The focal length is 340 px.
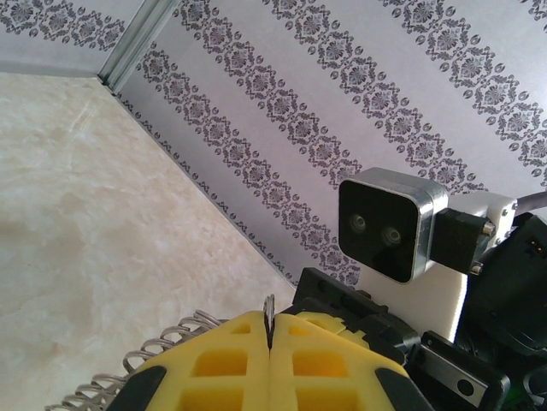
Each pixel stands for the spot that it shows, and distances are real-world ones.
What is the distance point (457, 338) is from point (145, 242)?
377mm

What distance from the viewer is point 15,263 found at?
31.2 cm

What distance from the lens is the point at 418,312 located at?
17.3cm

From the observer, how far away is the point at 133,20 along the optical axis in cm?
63.6

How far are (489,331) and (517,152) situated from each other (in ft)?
1.68

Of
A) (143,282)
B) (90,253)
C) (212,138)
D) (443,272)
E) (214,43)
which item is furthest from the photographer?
(212,138)

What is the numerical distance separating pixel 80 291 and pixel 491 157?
0.65 metres

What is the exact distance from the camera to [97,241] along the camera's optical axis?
0.40 metres

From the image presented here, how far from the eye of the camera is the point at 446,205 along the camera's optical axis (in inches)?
5.78

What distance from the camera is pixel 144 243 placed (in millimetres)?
446

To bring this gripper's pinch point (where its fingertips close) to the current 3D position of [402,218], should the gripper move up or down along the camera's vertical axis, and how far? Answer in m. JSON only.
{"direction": "up", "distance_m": 0.030}

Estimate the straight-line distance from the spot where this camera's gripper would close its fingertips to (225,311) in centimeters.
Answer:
40.0

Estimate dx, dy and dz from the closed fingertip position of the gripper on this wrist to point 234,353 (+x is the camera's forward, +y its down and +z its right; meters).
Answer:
(-0.021, -0.003, -0.008)

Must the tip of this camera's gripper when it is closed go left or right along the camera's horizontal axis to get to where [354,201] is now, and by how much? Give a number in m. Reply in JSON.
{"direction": "right", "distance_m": 0.042}

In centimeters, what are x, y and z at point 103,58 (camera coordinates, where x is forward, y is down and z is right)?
(65.9, -29.6, -32.4)

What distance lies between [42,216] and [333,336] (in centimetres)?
38.8

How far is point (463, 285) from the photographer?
0.16m

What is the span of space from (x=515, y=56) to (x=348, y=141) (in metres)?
0.29

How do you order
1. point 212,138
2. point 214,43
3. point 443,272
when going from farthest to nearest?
point 212,138, point 214,43, point 443,272

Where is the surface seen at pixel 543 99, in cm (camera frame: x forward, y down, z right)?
(53.3, -17.4, 44.2)

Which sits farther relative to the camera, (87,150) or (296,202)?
(296,202)

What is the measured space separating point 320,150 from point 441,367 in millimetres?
533

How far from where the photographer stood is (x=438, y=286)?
164 mm

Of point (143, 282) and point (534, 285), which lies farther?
point (143, 282)

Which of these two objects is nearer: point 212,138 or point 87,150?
point 87,150

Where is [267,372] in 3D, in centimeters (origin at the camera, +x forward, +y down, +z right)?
(6.3, 3.1, 0.0)

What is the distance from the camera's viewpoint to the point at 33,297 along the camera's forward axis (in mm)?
304
